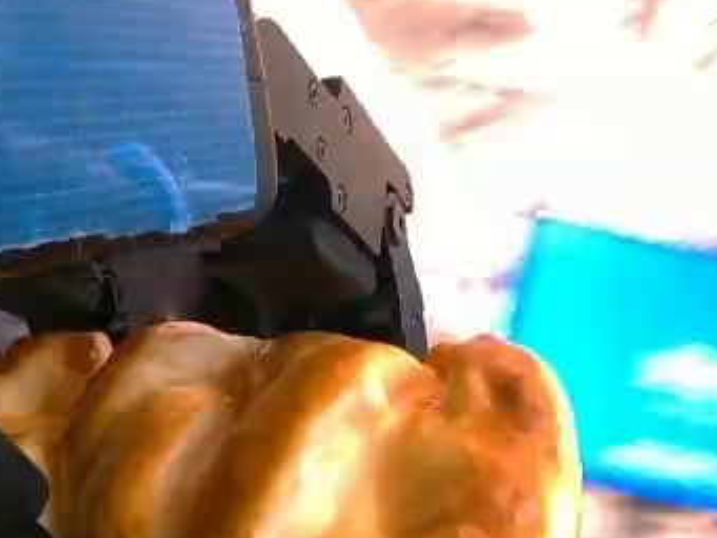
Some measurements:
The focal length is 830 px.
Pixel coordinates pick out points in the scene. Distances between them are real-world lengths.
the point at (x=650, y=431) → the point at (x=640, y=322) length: 14.7cm
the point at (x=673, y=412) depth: 114.8cm
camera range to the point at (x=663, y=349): 116.3cm
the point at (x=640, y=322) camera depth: 116.8cm
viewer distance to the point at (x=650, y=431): 114.0cm
